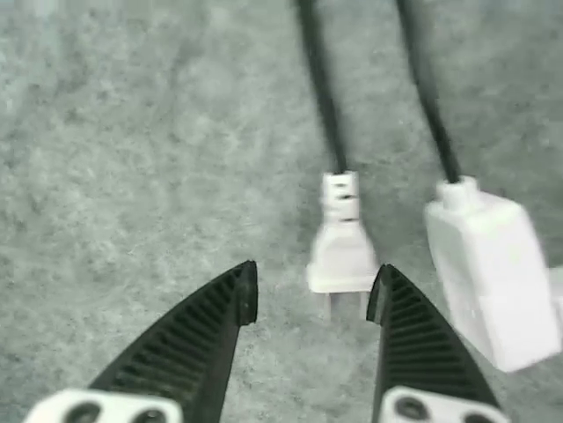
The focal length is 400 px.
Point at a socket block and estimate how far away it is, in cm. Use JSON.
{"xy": [493, 282], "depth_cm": 11.0}
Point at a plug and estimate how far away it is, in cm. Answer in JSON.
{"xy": [342, 256], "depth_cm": 13.4}
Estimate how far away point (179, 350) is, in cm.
9.2
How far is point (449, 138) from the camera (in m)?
0.127
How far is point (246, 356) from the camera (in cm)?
15.1
